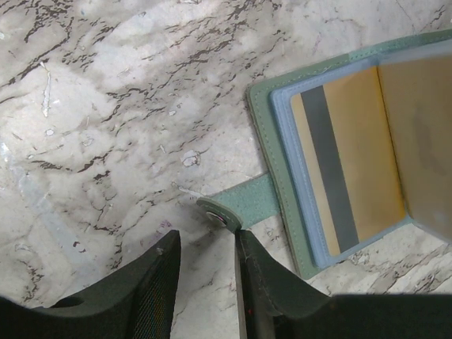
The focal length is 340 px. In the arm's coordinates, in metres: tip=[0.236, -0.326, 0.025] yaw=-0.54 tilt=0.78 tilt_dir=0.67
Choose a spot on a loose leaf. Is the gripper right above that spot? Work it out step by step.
Loose leaf: at (439, 151)
Where the gripper would land: (198, 229)
Error right in the picture ≈ 0.101 m
Error up in the picture ≈ 0.037 m
Picture right, in the arm's axes = (cos(yaw), sin(yaw)) = (cos(-0.54), sin(-0.54)) = (0.858, -0.514)
Picture up, in the arm's axes = (-sin(yaw), cos(yaw)) = (0.514, 0.858)
Move = error right × picture right + error up × picture up = 0.101 × (0.858, -0.514) + 0.037 × (0.514, 0.858) = (0.106, -0.020) m
Goal = tip + move = (0.236, -0.326) + (0.106, -0.020) = (0.342, -0.346) m
Length of the move = √(0.106² + (-0.020)²) = 0.108 m
Lined up (within 0.02 m)? 0.108 ≥ 0.02, so no
